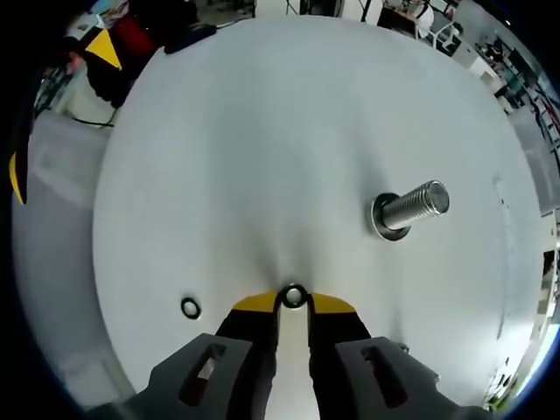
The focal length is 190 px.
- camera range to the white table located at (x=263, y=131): 14.6 centimeters
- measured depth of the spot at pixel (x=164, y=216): 13.1 centimeters
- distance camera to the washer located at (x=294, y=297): 11.8 centimeters
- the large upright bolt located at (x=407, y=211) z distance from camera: 8.7 centimeters
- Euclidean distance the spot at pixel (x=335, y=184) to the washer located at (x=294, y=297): 8.7 centimeters
